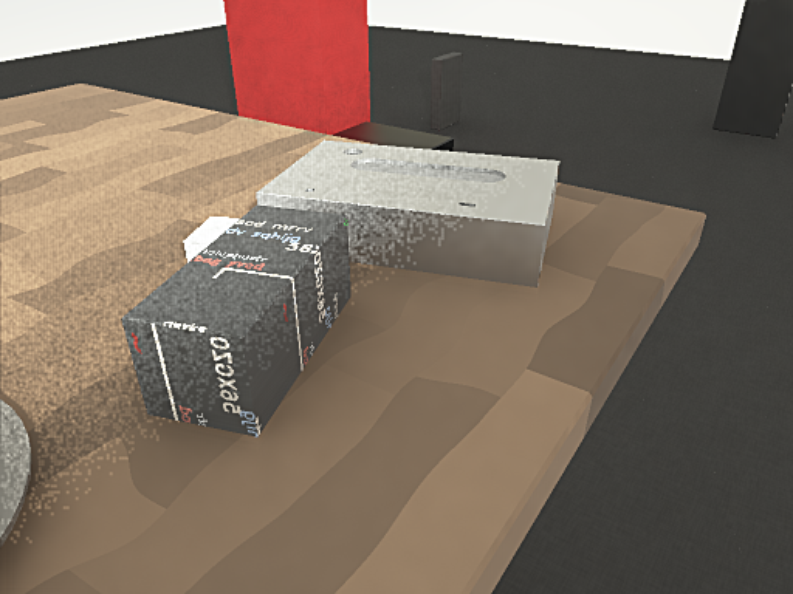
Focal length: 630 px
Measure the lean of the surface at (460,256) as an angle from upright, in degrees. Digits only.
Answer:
0
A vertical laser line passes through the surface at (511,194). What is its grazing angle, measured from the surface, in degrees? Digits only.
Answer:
90
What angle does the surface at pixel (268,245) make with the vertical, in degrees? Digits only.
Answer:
90
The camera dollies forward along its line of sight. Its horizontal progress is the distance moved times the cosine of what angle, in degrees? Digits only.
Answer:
31
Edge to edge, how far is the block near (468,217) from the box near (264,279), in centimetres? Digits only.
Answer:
4
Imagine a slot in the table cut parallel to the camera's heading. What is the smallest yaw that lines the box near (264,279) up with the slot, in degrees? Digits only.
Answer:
16
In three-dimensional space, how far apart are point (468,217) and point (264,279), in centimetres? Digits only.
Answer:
14
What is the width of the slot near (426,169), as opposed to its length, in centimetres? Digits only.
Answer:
3
